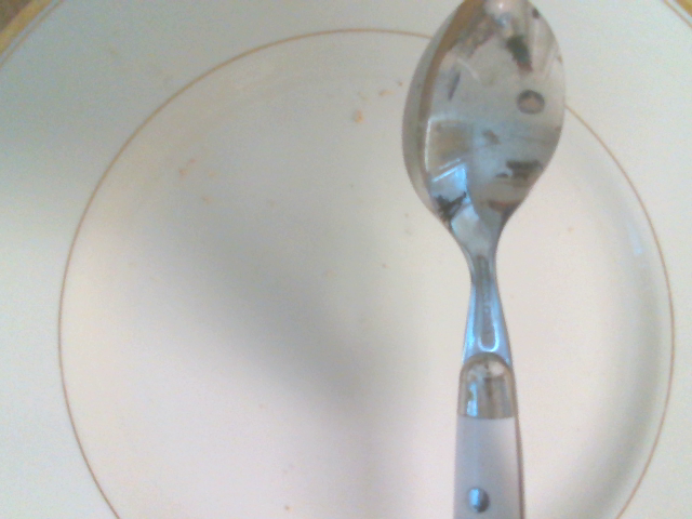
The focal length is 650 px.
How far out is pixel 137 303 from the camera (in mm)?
188

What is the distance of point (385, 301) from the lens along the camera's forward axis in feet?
0.62

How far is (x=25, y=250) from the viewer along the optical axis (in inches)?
7.09

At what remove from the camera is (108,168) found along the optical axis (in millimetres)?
187

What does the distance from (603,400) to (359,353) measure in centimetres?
7.0

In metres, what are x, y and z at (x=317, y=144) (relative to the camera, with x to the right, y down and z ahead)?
(-0.009, -0.032, 0.191)

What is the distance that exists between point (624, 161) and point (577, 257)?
3.0 centimetres

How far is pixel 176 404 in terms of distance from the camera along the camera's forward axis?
0.19 m

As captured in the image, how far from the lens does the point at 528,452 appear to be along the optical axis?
7.32 inches

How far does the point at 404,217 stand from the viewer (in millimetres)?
191

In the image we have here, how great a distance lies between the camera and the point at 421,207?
19.2 centimetres

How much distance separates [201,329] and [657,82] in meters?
0.14

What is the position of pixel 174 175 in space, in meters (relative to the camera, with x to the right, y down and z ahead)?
(-0.050, -0.023, 0.192)

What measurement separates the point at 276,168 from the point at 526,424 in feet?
0.34

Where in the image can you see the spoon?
(490, 161)
